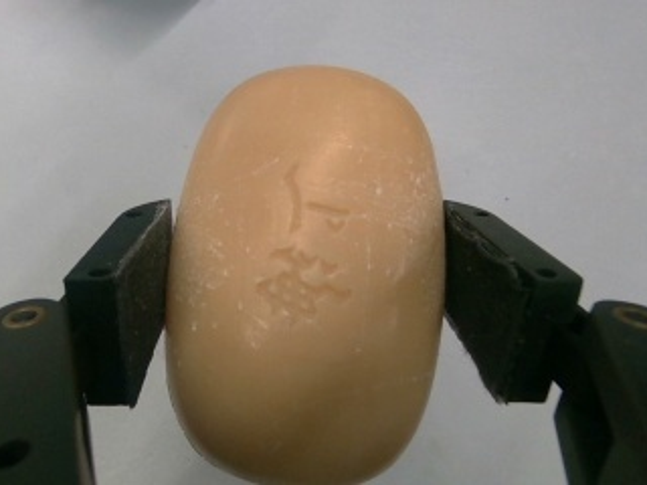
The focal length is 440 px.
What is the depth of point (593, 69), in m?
0.210
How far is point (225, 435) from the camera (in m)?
0.081
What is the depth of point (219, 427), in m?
0.082
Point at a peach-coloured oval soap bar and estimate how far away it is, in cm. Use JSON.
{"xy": [306, 279], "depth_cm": 7.9}
